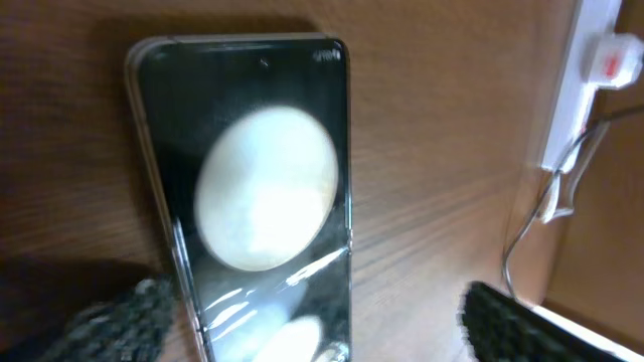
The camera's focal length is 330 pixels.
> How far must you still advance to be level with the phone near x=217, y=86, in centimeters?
1.1 cm
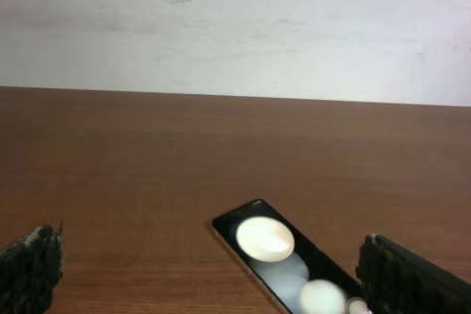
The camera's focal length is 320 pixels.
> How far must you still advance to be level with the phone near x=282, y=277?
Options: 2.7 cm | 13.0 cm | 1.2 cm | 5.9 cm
13.0 cm
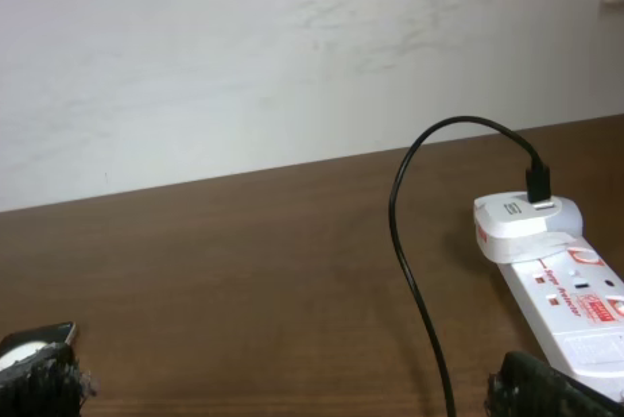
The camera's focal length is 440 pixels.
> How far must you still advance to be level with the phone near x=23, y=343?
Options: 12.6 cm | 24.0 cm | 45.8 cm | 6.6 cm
24.0 cm
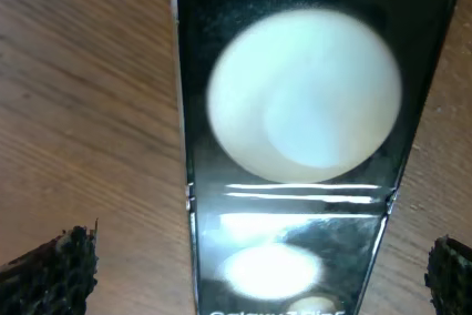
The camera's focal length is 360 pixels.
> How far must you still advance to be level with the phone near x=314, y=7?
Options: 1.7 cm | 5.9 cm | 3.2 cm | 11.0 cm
3.2 cm
